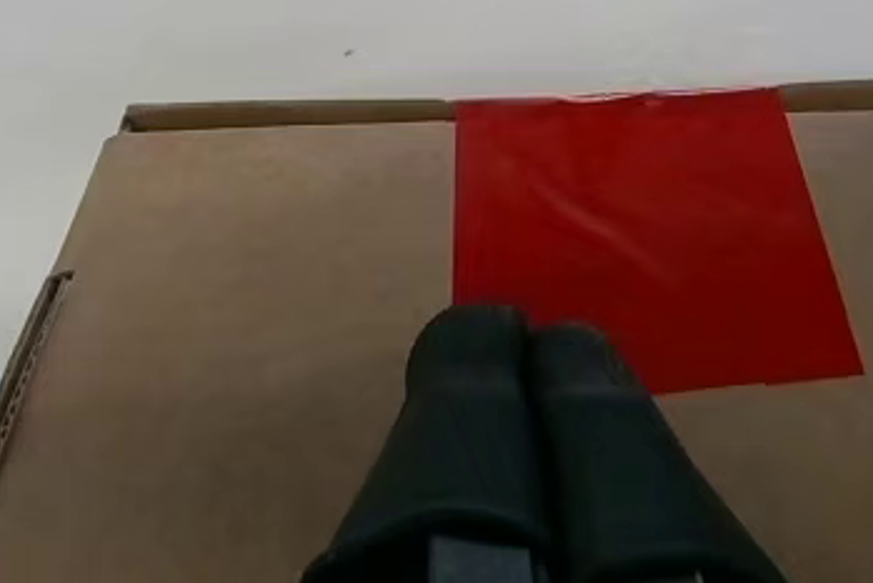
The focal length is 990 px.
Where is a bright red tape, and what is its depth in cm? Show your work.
Pixel: (654, 218)
Edges: (457, 250), (822, 237)
Span in the image = sqrt((822 - 457)^2 + (250 - 237)^2) = 365 px
Real span ≈ 4.4 cm
Distance from the camera = focal length * real span / span in the image = 990 * 4.4 / 365 = 11.9 cm
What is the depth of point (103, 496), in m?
0.104
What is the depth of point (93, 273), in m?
0.127
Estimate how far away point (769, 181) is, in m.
0.124
